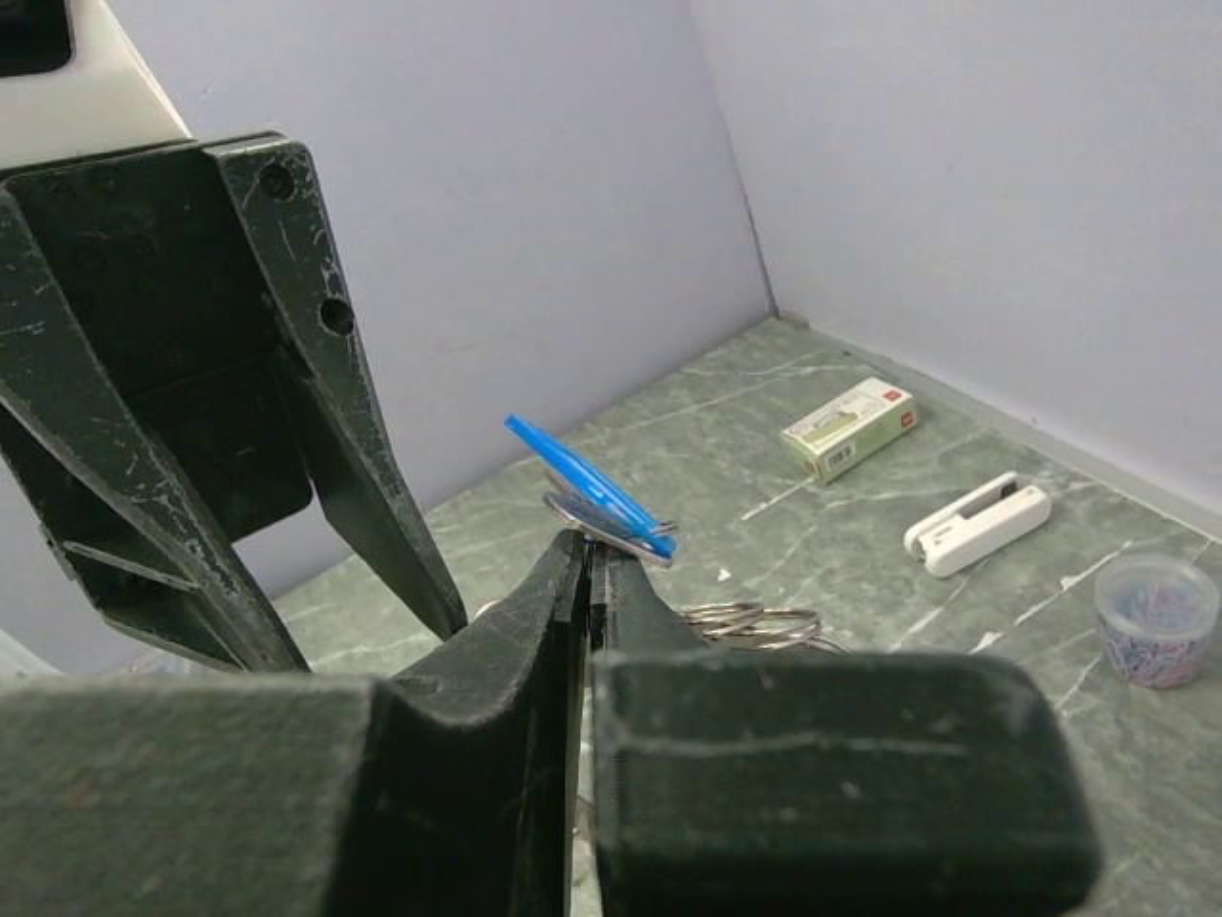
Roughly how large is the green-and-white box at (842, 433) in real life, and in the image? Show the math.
Real span ≈ 11.6 cm
Edge pixels: (797, 461), (908, 394)
Span in the image = √((908 - 797)² + (461 - 394)²) = 130 px
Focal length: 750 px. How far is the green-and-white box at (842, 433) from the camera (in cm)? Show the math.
Distance = focal length · real span / span in the image = 750 · 11.6 / 130 = 66.9 cm
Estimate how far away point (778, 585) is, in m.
0.603
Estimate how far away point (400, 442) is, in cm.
83.9
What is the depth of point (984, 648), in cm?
49.9
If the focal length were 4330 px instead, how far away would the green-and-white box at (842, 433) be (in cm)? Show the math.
Distance = focal length · real span / span in the image = 4330 · 11.6 / 130 = 386.4 cm
